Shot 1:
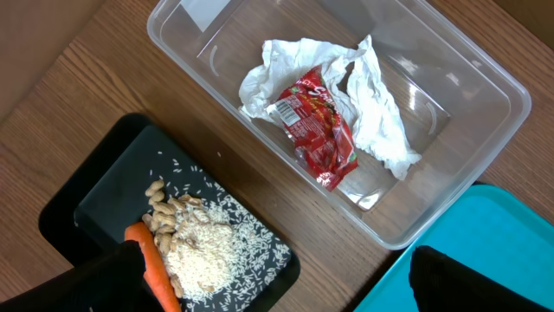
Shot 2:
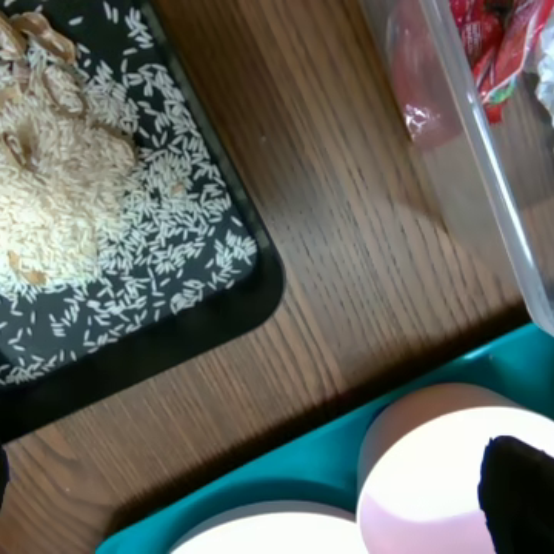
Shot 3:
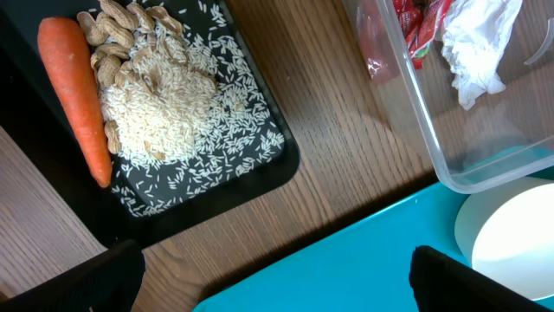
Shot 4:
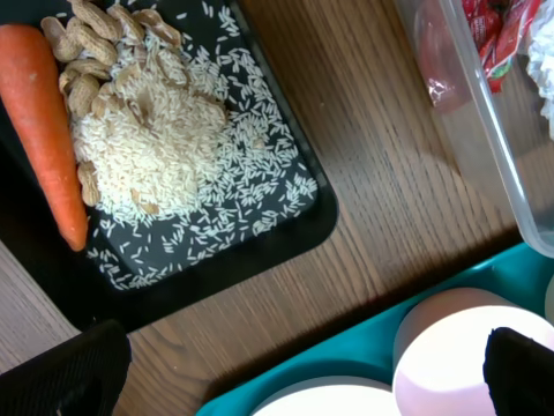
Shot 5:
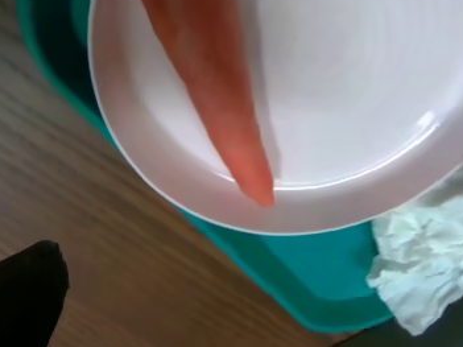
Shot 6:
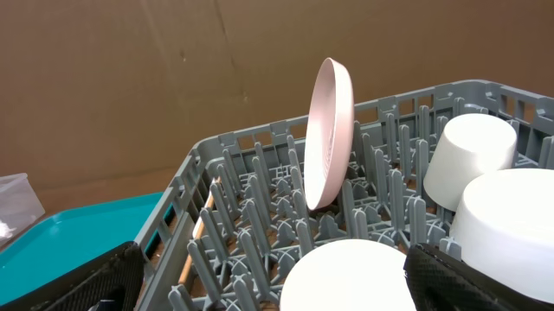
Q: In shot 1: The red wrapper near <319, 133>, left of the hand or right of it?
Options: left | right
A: right
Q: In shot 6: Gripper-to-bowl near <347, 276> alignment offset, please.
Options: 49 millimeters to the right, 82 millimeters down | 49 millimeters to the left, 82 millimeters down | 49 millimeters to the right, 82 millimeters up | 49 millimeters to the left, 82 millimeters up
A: 49 millimeters to the right, 82 millimeters down
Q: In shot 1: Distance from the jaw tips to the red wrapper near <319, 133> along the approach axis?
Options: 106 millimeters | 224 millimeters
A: 224 millimeters
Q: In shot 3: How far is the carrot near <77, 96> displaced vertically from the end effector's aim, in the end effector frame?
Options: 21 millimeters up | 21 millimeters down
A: 21 millimeters up
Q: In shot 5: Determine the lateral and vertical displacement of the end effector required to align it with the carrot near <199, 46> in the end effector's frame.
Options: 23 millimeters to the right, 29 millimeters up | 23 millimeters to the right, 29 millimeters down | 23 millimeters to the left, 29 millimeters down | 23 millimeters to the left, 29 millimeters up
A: 23 millimeters to the left, 29 millimeters up
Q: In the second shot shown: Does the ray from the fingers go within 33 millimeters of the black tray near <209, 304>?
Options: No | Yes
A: No
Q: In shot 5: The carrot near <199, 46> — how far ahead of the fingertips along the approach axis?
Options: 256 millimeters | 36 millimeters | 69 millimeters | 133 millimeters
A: 69 millimeters
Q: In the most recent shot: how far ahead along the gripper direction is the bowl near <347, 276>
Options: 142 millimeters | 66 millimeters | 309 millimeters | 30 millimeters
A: 66 millimeters
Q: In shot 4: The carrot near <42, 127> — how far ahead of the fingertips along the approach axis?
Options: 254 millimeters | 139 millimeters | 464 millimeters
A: 139 millimeters
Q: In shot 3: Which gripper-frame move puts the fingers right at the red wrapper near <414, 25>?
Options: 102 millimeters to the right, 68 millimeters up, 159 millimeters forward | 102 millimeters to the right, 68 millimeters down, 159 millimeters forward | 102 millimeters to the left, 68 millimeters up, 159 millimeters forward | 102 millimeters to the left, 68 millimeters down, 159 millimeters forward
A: 102 millimeters to the right, 68 millimeters up, 159 millimeters forward
